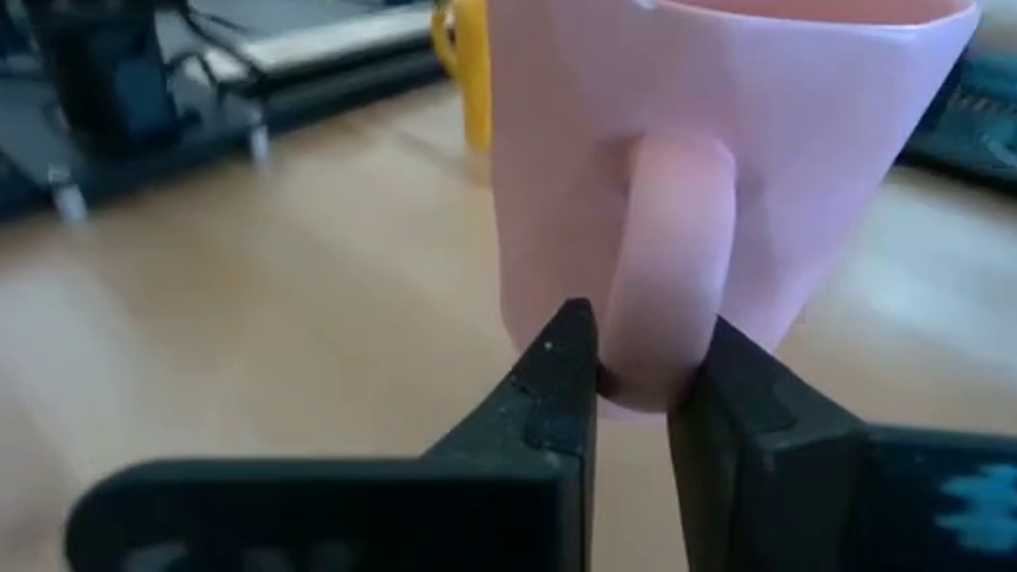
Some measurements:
On the image's horizontal axis, does the yellow-checked mug at (465,51) fall left or right of the pink mug at (727,47)? Answer: left
To place the yellow-checked mug at (465,51) at the pink handle, which direction across the image would it travel, left or right? Answer: right
To reach the pink mug at (727,47), which vertical direction in the picture must the pink handle travel? Answer: up
Suppose the yellow-checked mug at (465,51) doesn't move. Would the pink mug at (727,47) have to travel farther from the camera or closer to the camera to reach it? Answer: farther
Is the pink handle farther from the camera than the yellow-checked mug at (465,51)? Answer farther if so, closer if not. Answer: closer
vertically in the picture, does the yellow-checked mug at (465,51) go down or up to reach the pink handle? Answer: down
Compared with 3 cm, is the pink handle wider? Answer: no
